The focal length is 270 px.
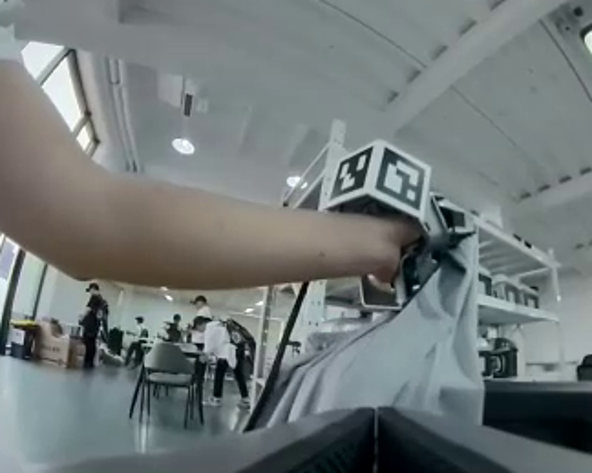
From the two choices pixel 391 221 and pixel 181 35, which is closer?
pixel 391 221

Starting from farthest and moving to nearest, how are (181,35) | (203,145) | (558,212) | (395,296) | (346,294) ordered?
(203,145) > (558,212) > (181,35) > (346,294) > (395,296)

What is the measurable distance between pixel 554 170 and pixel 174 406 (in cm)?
497.8

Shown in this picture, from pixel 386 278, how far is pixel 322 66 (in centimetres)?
191.7

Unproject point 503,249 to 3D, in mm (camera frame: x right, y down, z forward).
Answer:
(1287, 59, 1409)

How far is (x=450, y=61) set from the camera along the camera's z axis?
53.05 inches

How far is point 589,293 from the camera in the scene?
2923 mm

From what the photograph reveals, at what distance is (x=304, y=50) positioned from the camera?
5.503ft

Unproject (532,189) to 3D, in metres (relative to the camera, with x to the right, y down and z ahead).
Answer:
(2.432, -0.578, 2.206)

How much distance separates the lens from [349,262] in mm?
227

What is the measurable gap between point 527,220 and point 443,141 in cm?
176.6

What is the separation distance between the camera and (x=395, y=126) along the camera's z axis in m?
1.850

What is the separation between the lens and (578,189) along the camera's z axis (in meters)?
1.791

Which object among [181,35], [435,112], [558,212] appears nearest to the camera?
[181,35]

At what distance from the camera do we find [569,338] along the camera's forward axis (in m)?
3.097

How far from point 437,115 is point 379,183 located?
209.3cm

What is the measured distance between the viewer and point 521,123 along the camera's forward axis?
63.84 inches

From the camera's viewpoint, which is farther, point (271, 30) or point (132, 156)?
point (132, 156)

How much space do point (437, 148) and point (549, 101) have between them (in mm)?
979

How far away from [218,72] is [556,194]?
3.173m

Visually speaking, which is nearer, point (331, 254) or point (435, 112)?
point (331, 254)

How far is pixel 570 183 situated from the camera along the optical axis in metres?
1.862

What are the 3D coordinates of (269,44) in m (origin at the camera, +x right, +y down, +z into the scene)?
(-0.229, -1.241, 1.682)
